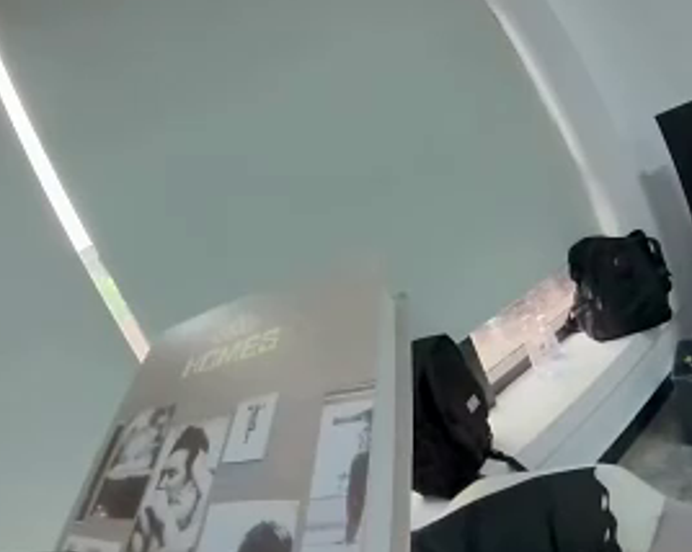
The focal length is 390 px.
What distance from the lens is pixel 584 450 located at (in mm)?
1104

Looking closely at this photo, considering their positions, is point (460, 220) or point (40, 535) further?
point (460, 220)

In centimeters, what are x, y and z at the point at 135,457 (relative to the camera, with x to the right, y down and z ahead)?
(-8.3, 7.0, 12.8)

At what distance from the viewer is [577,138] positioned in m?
1.58

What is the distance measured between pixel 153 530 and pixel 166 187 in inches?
38.11

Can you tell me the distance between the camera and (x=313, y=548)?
0.09 metres

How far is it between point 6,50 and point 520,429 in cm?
183.7

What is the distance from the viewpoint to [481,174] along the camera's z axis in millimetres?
1350

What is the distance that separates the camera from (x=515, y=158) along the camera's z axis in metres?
1.44

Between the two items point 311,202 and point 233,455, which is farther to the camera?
point 311,202

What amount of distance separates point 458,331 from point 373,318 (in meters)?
1.14

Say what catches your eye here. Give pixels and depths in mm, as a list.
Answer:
- cover [241,437]: 119 mm

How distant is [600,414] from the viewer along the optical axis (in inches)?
45.37

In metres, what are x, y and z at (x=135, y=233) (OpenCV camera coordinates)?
(-0.508, -0.123, 0.887)

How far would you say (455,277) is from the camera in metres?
1.24

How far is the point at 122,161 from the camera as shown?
2.954 ft

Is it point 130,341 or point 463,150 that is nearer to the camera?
point 130,341

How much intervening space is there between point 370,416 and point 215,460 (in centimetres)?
5.5
